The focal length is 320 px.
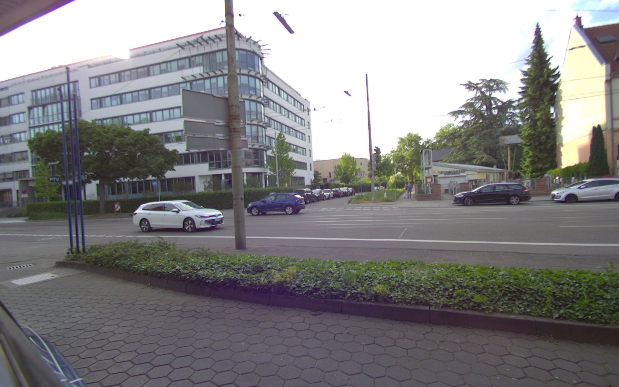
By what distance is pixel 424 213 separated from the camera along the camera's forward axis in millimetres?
18286

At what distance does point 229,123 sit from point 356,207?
19.0 m

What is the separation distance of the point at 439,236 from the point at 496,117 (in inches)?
2945

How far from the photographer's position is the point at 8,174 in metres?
54.3

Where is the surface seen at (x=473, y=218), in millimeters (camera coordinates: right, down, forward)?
(7596, 1127, 14441)

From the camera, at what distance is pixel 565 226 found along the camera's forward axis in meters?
10.9

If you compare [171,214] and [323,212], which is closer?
[171,214]

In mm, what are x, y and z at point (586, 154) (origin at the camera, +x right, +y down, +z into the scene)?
(26627, -3505, 30389)

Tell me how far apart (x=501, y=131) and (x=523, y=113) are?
3478 centimetres

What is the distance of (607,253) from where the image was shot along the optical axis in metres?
7.28

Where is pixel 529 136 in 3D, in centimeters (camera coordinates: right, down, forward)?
(2721, -651, 3891)

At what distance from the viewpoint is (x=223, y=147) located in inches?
367

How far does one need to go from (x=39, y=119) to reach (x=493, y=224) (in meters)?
64.1

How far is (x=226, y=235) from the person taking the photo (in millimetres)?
13481

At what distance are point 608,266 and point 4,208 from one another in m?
72.3

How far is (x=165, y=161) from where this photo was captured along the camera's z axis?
32.5m

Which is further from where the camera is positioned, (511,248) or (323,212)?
(323,212)

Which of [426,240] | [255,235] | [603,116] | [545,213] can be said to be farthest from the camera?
[603,116]

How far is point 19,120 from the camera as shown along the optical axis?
5334 cm

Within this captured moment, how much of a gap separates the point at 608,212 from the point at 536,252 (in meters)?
9.67

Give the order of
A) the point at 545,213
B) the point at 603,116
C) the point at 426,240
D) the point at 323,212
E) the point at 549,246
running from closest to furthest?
the point at 549,246 → the point at 426,240 → the point at 545,213 → the point at 323,212 → the point at 603,116

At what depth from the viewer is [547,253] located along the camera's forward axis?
7414 mm

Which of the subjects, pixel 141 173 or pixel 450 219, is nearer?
pixel 450 219
